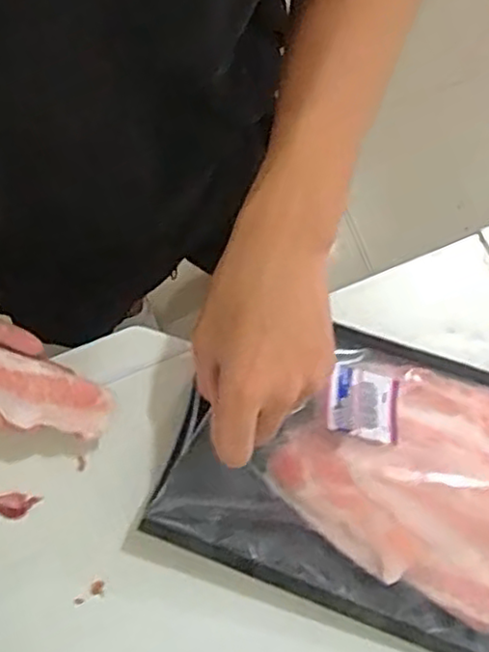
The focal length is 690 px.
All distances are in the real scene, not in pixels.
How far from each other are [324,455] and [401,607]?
113 millimetres

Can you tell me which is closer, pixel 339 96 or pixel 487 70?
pixel 339 96

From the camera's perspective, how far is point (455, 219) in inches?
61.61

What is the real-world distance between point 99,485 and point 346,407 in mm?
186

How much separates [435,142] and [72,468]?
1346mm

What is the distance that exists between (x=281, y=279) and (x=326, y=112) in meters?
0.10

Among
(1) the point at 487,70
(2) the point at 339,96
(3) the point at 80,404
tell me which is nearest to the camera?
(2) the point at 339,96

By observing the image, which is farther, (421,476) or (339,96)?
(421,476)

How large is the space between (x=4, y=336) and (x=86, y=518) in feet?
0.47

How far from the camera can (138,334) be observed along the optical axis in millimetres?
517

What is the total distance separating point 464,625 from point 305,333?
0.799 ft

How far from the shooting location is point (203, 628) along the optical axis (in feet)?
1.58

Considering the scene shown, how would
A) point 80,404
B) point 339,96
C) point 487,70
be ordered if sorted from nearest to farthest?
point 339,96 → point 80,404 → point 487,70

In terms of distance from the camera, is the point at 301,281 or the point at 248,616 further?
the point at 248,616

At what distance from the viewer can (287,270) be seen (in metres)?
0.39

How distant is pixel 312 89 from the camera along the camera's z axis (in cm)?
39.2

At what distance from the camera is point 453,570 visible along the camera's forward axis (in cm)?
47.9

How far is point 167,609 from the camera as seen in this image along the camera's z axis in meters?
0.48

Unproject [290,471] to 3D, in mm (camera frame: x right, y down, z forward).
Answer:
(32, 102, 490)

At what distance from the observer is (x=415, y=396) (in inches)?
19.39

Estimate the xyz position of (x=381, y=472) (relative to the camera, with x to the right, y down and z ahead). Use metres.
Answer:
(0.094, 0.100, 0.481)

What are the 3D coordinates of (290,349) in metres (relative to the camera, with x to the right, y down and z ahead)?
(0.026, 0.013, 0.390)

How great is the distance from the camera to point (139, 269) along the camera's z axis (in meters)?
0.74
